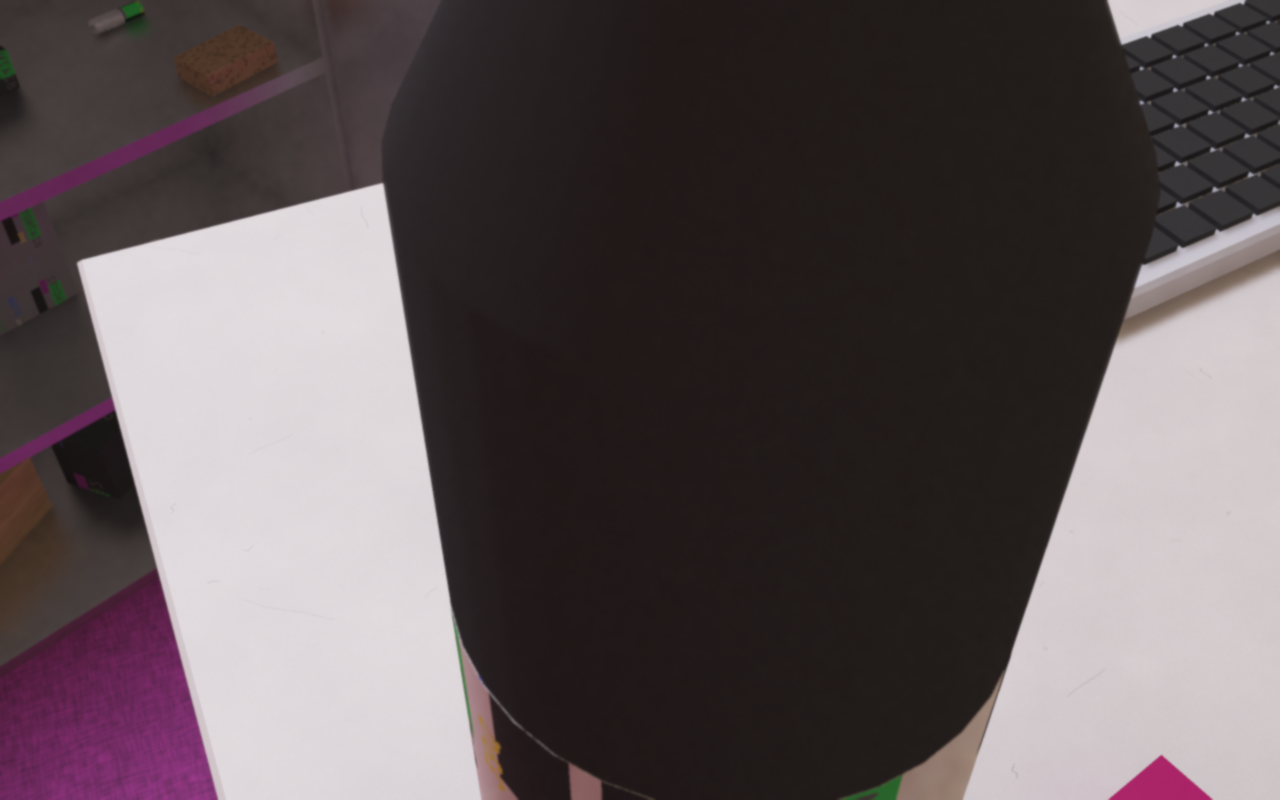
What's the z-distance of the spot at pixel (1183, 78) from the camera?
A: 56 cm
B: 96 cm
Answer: A: 56 cm
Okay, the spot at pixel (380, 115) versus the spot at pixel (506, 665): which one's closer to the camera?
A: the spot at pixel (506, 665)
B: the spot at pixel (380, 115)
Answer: A: the spot at pixel (506, 665)
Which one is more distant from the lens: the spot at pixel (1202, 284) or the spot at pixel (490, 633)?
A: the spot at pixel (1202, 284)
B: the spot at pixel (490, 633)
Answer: A: the spot at pixel (1202, 284)
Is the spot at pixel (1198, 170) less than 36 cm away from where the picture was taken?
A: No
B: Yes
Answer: A: No
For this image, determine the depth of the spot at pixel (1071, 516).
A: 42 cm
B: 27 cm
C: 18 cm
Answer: A: 42 cm
